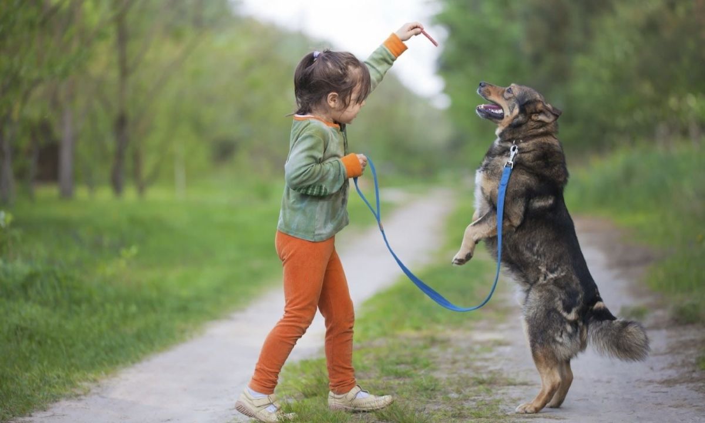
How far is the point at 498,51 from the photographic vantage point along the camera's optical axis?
29188 mm

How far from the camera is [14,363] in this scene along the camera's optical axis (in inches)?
219

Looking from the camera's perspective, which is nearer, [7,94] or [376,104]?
[7,94]

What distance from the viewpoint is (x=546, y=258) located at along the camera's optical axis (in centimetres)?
471

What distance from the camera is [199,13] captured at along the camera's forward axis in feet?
62.9

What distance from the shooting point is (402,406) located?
4.70 m

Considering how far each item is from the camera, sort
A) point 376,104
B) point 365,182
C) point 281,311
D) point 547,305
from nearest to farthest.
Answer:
1. point 547,305
2. point 281,311
3. point 365,182
4. point 376,104

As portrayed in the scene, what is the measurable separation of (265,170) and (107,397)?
3205cm

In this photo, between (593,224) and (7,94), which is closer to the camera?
(7,94)

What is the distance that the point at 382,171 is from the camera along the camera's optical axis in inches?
2098

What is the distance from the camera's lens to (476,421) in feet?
14.4

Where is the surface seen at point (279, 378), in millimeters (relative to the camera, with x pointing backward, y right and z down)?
(-5934, -548, 1252)

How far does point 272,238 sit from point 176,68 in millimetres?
8859

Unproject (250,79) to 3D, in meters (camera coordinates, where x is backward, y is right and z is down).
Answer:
(-26.14, -3.36, -4.37)

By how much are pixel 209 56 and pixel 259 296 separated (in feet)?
56.8

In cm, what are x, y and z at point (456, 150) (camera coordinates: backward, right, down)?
(-5916, 779, -459)

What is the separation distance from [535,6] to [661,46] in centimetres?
781

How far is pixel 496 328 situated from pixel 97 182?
17.4 metres

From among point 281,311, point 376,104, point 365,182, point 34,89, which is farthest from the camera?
point 376,104

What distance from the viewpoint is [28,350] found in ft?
19.3

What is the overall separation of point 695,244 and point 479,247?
15.2ft

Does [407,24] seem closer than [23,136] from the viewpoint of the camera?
Yes

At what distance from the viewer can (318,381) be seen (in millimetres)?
5316
